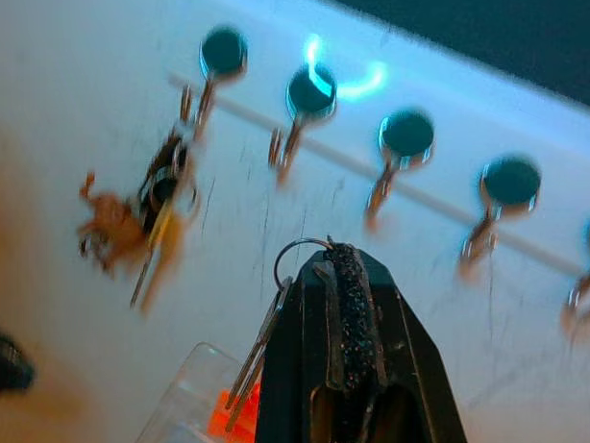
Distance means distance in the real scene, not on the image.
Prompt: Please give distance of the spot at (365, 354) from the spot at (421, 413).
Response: 1.3 cm

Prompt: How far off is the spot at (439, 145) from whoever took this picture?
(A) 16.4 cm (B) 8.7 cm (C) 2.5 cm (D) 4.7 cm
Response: A

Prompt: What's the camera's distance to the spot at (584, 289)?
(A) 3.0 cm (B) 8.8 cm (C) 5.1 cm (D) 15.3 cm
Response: D

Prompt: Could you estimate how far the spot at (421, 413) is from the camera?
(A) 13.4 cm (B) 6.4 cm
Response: B

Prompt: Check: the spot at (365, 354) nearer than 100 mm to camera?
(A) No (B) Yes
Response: B

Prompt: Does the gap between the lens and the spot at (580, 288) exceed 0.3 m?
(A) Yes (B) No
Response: B

